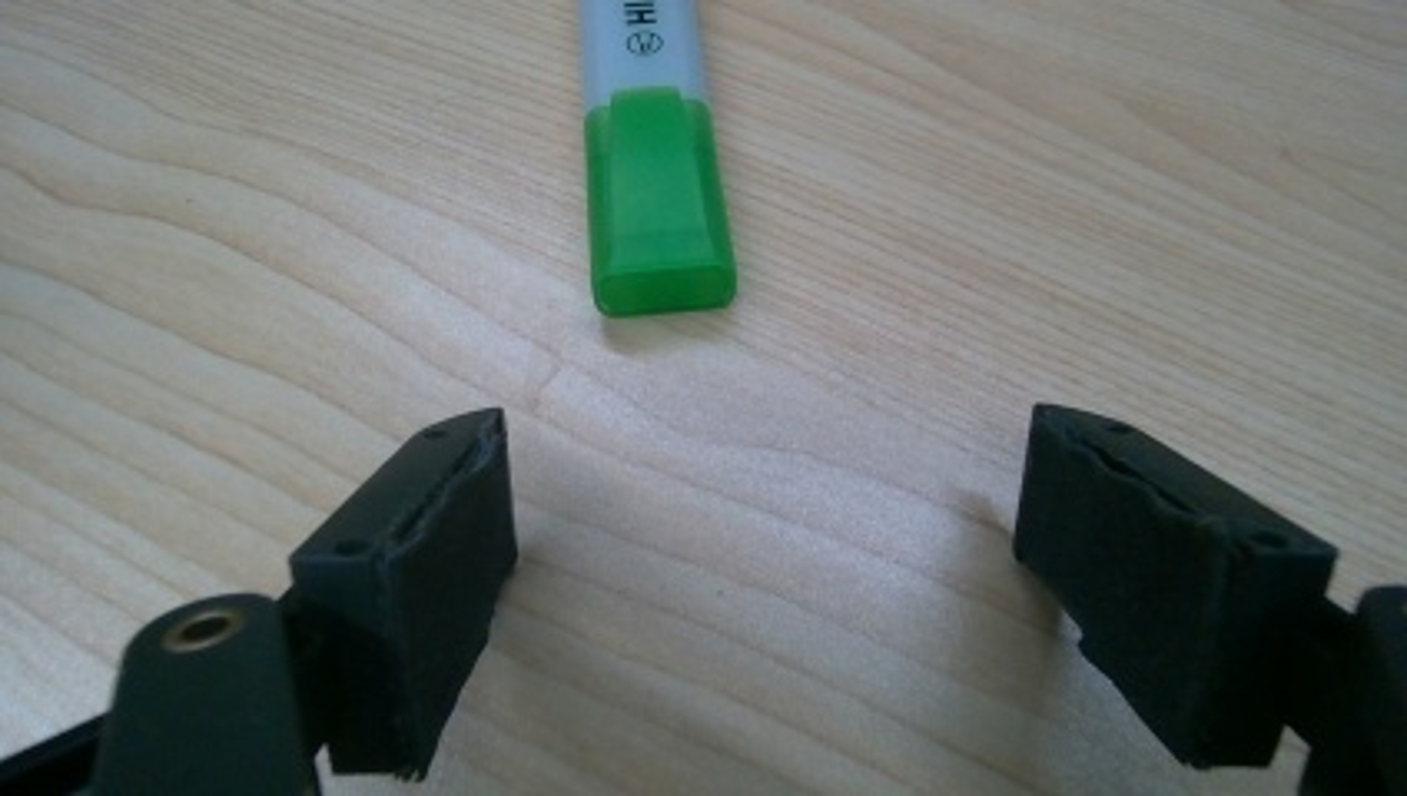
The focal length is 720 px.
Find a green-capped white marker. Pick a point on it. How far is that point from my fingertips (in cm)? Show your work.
Where the fingertips would meet: at (759, 439), depth ≈ 11.2 cm
Green-capped white marker: at (655, 150), depth ≈ 12.8 cm
Ahead = object depth − fingertip depth = 12.8 − 11.2 = 1.6 cm
Right of the fingertips ≈ -1.7 cm
Down from the fingertips ≈ -5.0 cm
Straight-line distance = √(ahead² + right² + down²) = √(1.6² + (-1.7)² + (-5.0)²) = 5.5 cm
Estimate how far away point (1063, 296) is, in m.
0.13
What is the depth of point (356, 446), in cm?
11.6
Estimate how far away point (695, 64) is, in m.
0.14
